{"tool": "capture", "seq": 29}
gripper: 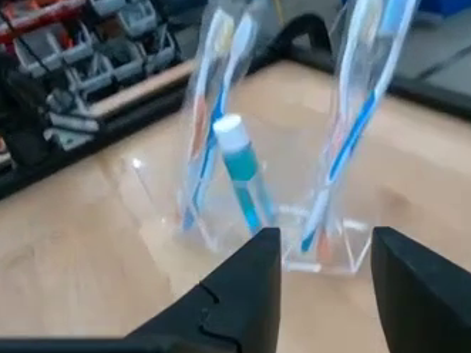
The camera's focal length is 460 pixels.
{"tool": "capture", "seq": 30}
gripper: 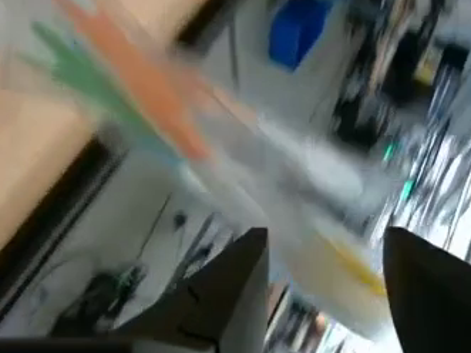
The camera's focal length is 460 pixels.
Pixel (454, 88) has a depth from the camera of 5.00 meters.
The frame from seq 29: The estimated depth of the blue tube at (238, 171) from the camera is 0.35 meters.
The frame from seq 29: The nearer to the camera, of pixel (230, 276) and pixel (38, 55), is pixel (230, 276).
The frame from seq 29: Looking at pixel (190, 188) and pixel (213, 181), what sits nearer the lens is pixel (190, 188).
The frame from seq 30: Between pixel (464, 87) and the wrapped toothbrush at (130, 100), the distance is 5.60 meters.
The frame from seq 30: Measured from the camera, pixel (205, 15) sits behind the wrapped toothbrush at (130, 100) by 0.21 meters.
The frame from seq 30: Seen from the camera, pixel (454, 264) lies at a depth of 0.08 meters.
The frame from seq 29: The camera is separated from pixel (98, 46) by 2.21 meters.
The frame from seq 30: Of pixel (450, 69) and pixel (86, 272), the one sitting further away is pixel (450, 69).
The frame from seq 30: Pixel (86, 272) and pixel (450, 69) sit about 4.49 meters from each other.
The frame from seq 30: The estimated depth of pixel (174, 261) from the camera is 3.35 meters.
